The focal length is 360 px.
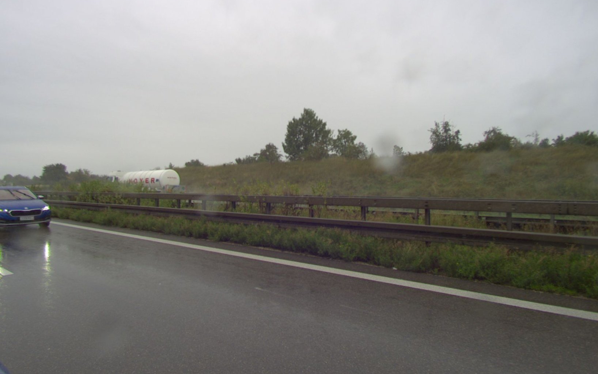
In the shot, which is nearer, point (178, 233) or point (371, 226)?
point (371, 226)

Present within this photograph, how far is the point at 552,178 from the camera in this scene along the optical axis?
27735 mm

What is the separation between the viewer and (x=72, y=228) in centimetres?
1275

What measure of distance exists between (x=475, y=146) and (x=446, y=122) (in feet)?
89.6

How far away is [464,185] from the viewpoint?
3046cm

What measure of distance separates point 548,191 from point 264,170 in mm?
32710

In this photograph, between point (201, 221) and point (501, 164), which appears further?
point (501, 164)

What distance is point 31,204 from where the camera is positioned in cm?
1235

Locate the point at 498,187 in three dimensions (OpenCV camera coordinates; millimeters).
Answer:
(14801, 41, 28179)

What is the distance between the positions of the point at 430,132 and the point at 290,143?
81.1 feet

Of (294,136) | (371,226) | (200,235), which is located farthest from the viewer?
(294,136)

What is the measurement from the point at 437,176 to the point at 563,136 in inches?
452

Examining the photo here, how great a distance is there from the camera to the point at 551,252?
546 cm

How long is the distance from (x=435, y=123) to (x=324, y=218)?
6204 cm

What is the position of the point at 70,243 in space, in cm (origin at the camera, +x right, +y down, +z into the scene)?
(-589, 143, 909)

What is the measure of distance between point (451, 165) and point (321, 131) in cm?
3220

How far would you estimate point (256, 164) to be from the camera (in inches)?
2237

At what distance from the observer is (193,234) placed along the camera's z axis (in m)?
10.3

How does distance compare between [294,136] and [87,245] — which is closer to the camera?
[87,245]

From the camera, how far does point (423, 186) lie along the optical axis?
32508mm

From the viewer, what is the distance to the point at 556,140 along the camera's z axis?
34.3 m

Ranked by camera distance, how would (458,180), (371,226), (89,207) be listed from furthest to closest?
(458,180), (89,207), (371,226)

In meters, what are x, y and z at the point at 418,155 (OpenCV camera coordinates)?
(13.03, -3.41, 40.77)
